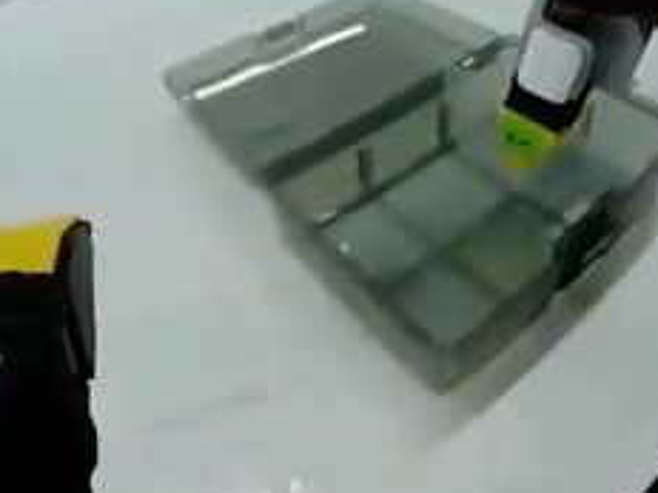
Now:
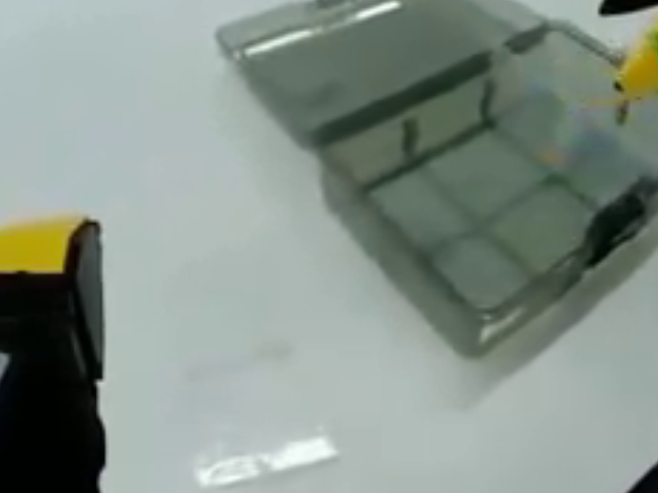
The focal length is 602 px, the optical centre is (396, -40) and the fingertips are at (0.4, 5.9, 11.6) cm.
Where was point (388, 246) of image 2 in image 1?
[348, 283]
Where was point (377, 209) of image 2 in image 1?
[334, 245]
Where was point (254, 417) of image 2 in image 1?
[230, 465]
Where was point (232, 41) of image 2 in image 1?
[181, 83]
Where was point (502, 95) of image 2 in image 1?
[459, 116]
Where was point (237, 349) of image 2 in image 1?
[208, 395]
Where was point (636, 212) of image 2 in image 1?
[607, 226]
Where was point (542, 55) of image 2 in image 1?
[496, 71]
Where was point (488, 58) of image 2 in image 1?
[441, 79]
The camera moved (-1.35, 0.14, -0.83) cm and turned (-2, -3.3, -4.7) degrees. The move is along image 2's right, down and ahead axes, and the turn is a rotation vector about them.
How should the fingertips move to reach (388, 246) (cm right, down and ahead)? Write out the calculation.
In image 1: (348, 283)
Lens distortion: too large to triangulate
Estimated depth ~ 22.0 cm
Right of the camera ~ -0.3 cm
Down from the camera ~ 11.4 cm
From the fingertips = (right, down, depth) - fingertips = (-0.3, 11.4, 22.0) - (0.4, 5.9, 11.6) = (-0.7, 5.5, 10.4) cm
Between the fingers? no
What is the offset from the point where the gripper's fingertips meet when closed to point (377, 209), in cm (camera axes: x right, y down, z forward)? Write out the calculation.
In image 1: (334, 245)
Lens distortion: too large to triangulate
Estimated depth ~ 21.6 cm
Right of the camera ~ -0.7 cm
Down from the camera ~ 9.5 cm
From the fingertips = (right, down, depth) - fingertips = (-0.7, 9.5, 21.6) - (0.4, 5.9, 11.6) = (-1.1, 3.6, 10.0) cm
Between the fingers? no
